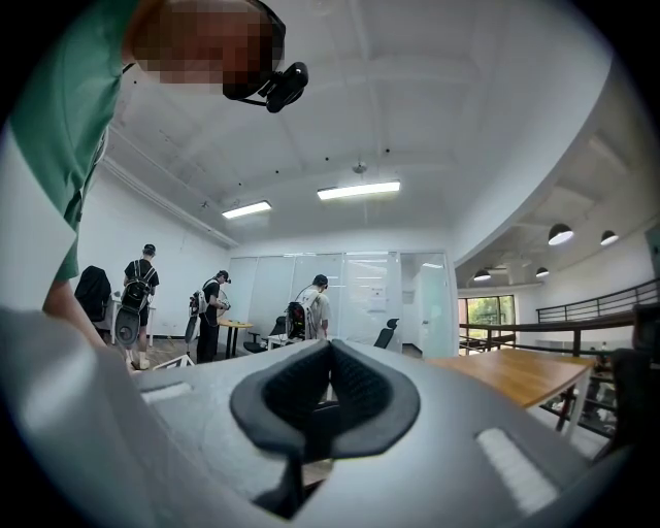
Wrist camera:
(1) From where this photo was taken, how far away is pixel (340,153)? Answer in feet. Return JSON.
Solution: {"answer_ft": 8.0}
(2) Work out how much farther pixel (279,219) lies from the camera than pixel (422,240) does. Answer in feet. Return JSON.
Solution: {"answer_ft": 4.1}
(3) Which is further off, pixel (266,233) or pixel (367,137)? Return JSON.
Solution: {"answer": "pixel (266,233)"}
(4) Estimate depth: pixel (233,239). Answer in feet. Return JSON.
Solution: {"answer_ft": 14.8}
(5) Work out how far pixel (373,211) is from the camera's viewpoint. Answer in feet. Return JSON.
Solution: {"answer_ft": 11.2}
